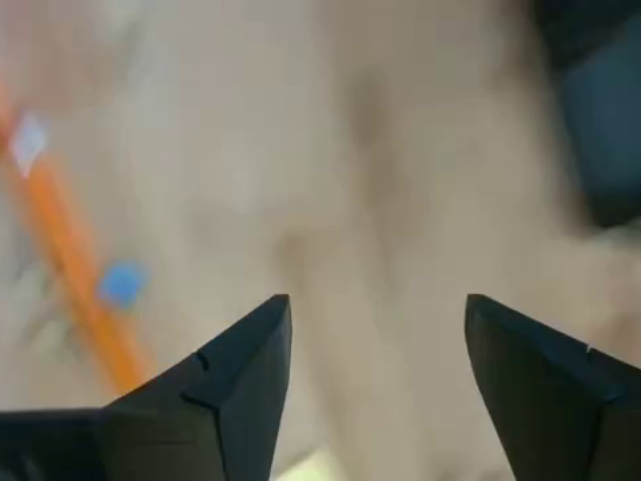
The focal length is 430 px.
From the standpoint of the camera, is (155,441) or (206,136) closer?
(155,441)

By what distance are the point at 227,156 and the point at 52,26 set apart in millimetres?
91

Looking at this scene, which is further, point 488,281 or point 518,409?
point 488,281

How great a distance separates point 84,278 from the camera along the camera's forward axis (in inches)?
8.28

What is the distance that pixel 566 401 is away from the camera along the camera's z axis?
6.5 cm

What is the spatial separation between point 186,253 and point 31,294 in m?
0.075

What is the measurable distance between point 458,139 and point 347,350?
118mm

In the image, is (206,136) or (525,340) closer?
(525,340)

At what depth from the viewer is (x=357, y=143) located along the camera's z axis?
20.6 cm

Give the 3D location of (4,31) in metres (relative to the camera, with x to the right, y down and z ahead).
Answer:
(-0.135, -0.090, 0.195)

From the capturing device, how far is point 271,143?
0.672 ft

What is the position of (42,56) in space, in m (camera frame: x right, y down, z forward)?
(-0.121, -0.080, 0.197)

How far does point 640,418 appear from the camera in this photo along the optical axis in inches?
2.06

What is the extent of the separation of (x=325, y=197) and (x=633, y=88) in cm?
16.2

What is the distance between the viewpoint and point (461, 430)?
229mm

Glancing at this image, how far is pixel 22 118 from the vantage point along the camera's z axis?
0.656 ft

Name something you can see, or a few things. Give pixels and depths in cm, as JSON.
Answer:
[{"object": "orange pencil", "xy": [63, 254], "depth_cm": 20.9}]

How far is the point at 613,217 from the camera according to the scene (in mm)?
214
